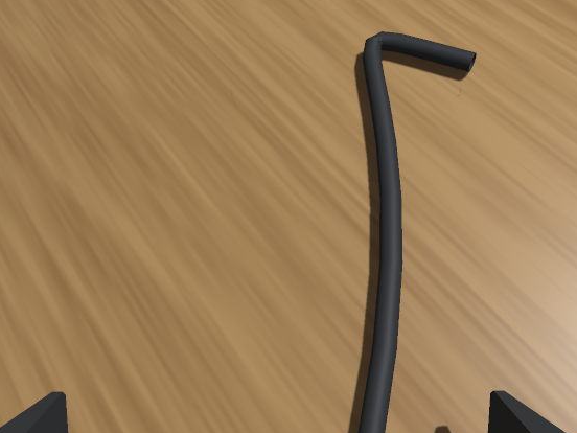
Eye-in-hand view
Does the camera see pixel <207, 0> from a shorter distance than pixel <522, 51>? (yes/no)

no

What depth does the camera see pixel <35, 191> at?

199 millimetres

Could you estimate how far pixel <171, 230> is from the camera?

182 millimetres

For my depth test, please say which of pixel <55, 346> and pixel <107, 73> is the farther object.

pixel <107, 73>

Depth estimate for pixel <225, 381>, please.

155 millimetres

